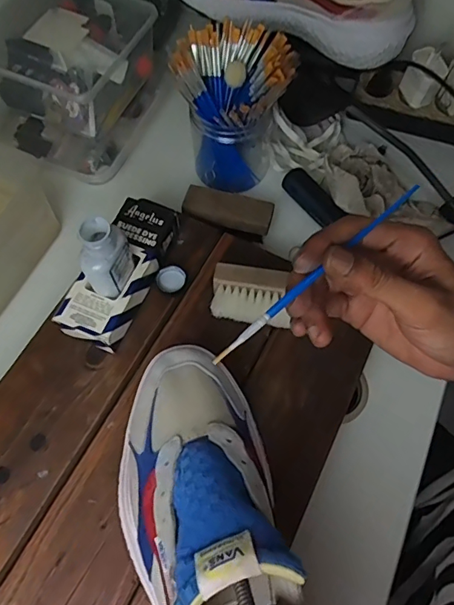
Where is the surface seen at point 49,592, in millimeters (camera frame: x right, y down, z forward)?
(-134, 219, 350)

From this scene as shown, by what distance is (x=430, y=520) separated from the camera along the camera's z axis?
449 millimetres

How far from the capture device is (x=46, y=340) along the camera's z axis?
422 mm

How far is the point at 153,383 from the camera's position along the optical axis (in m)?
0.361

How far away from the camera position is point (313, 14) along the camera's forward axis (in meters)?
0.504

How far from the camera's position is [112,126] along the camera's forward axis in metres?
0.572

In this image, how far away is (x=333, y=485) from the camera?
51.5 cm

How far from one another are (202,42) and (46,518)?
457 millimetres

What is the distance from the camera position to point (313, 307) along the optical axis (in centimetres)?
28.6

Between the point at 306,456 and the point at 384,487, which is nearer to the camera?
the point at 306,456

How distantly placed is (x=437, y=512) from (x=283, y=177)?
15.47 inches

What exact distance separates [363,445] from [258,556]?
33.4 cm

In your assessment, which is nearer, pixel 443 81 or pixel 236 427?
pixel 236 427

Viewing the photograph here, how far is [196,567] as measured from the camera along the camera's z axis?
0.235 meters

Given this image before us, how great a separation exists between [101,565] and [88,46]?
0.515 meters

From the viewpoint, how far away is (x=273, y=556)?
23.2cm

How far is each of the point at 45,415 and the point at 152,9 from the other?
17.63 inches

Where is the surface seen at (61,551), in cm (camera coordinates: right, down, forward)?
(-12.8, 19.3, 35.9)

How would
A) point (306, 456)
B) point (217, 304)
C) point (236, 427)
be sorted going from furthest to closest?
point (217, 304), point (306, 456), point (236, 427)

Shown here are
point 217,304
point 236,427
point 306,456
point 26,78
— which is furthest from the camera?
point 26,78

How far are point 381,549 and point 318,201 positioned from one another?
0.366m

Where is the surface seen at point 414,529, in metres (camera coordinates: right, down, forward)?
(0.183, 0.221, 0.452)

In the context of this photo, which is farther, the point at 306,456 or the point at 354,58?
the point at 354,58
